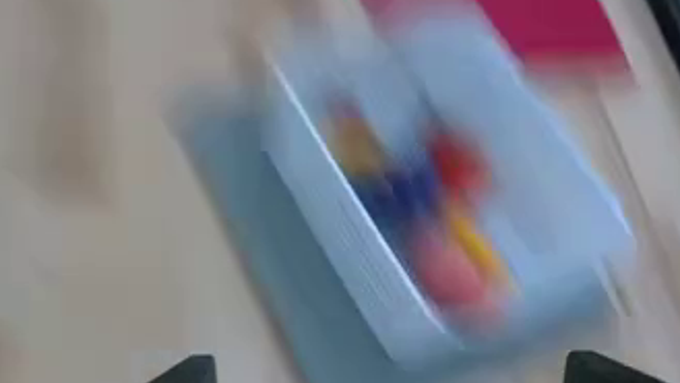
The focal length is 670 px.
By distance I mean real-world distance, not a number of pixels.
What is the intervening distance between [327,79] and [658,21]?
0.346 metres

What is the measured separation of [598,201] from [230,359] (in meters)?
0.228

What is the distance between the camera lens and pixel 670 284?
48.2cm

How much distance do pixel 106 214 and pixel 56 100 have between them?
0.083 meters

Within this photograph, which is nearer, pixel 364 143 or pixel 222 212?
pixel 222 212

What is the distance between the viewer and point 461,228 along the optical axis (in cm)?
42.8

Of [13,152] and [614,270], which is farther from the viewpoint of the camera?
[614,270]

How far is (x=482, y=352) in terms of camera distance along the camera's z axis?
1.350ft

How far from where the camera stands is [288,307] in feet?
1.277

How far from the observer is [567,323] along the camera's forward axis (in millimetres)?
439

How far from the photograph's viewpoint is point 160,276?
0.378 meters

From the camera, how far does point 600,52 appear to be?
0.582 metres

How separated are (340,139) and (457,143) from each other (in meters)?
0.080

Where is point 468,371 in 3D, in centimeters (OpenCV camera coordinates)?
(7.8, 11.0, 40.3)

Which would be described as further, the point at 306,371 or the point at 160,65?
the point at 160,65

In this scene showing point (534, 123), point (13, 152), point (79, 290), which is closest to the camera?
point (79, 290)

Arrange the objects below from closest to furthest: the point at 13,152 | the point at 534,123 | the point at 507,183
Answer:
the point at 13,152 < the point at 534,123 < the point at 507,183

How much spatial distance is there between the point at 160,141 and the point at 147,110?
24 millimetres

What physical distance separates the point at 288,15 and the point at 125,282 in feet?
0.776

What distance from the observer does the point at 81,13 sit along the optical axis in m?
0.452

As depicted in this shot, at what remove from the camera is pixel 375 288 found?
14.68 inches

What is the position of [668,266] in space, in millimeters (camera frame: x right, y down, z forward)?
(241, 55, 490)

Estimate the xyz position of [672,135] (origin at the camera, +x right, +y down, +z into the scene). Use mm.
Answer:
(273, -45, 560)
